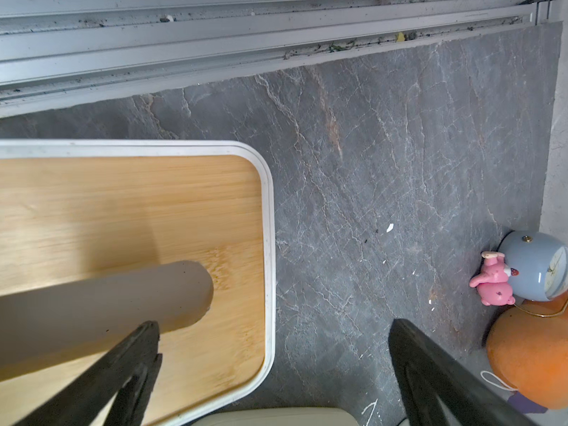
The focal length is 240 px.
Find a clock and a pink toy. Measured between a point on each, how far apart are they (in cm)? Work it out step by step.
Clock: pixel (536, 253), depth ~ 30.8 cm
Pink toy: pixel (491, 281), depth ~ 31.3 cm
Gap in the image plane ~ 6.4 cm
Depth gap = 31.3 - 30.8 = 0.5 cm
Straight-line distance = sqrt(gap in the image plane**2 + depth gap**2) = sqrt(6.4**2 + 0.5**2) = 6.4 cm
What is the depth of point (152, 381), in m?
0.10
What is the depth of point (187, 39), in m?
0.15
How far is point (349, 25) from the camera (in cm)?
18.5
